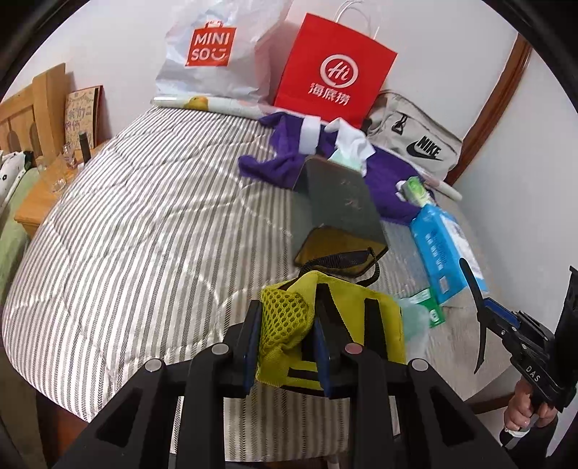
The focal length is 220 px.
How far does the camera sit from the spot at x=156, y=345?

0.135 m

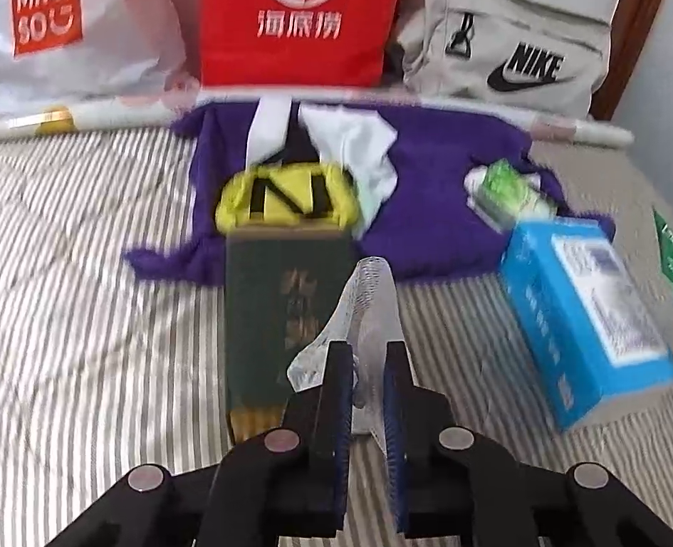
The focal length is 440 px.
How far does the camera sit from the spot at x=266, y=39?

0.443 m

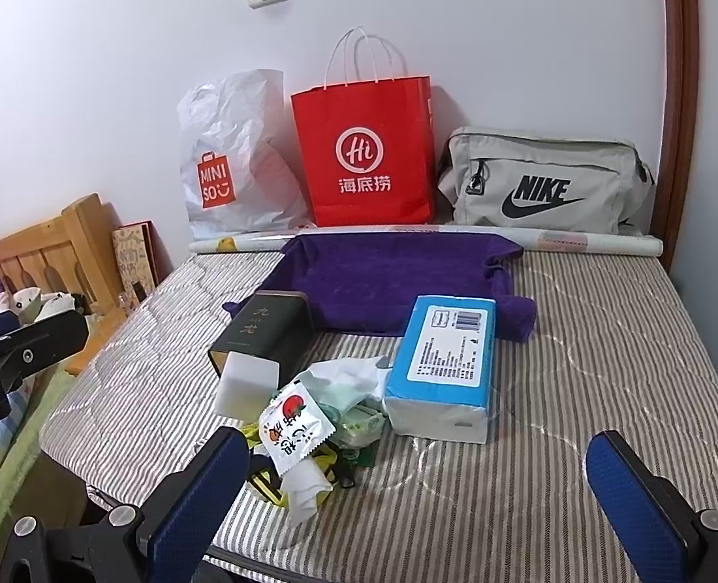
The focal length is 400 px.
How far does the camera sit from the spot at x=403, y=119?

0.629 m

